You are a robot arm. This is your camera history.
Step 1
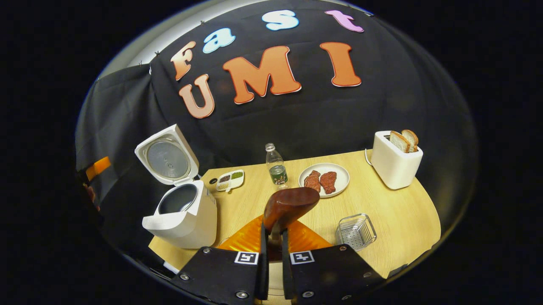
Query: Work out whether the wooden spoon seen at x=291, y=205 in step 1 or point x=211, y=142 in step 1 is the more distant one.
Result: point x=211, y=142 in step 1
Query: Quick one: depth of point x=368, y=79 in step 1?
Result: 438 mm
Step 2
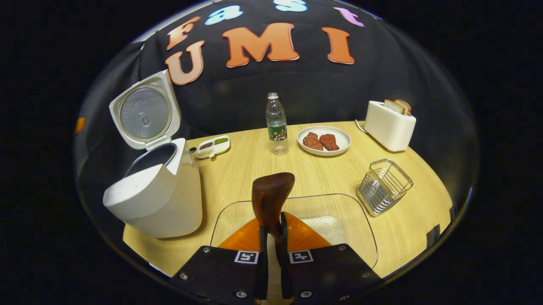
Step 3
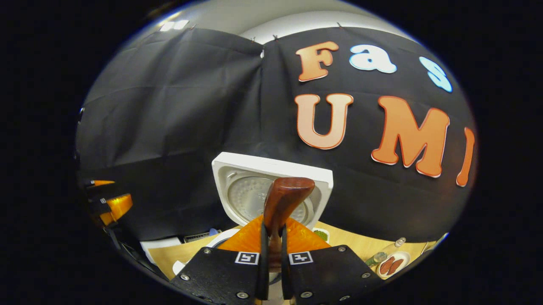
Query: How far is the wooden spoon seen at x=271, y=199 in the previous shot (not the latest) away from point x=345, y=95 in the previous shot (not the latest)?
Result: 760 mm
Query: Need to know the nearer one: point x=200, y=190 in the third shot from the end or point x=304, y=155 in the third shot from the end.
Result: point x=200, y=190 in the third shot from the end
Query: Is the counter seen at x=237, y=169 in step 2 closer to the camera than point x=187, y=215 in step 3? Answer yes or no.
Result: yes
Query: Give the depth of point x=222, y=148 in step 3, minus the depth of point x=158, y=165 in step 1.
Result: 335 mm
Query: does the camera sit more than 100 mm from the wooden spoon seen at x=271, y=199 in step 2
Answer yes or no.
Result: no
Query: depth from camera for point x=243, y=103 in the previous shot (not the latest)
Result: 673 mm
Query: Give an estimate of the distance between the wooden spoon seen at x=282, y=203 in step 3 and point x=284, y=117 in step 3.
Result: 795 mm
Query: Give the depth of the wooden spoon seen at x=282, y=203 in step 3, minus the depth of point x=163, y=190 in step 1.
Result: -687 mm
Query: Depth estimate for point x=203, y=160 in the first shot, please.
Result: 1045 mm
